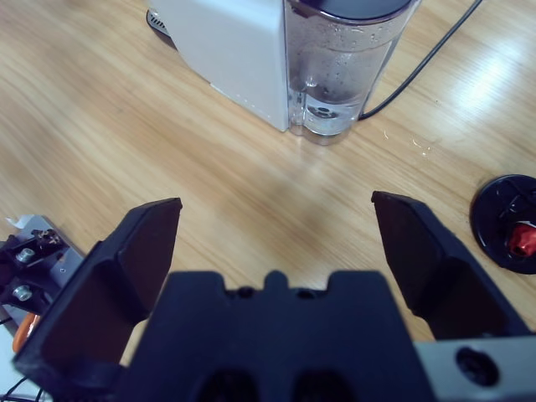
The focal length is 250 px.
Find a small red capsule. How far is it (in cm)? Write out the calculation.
Location: (524, 239)
Edges: (521, 224), (521, 255)
Size in the image = 255 - 224 = 31 px
Actual size ≈ 3.0 cm
Distance from the camera = focal length * actual size / size in the image = 250 * 3.0 / 31 = 24.2 cm
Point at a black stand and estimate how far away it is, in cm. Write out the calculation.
Location: (499, 218)
Edges: (503, 177), (503, 267)
Size in the image = 267 - 177 = 90 px
Actual size ≈ 10.0 cm
Distance from the camera = focal length * actual size / size in the image = 250 * 10.0 / 90 = 27.8 cm
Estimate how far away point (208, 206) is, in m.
0.30
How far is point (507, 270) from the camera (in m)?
0.26
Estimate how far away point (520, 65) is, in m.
0.31
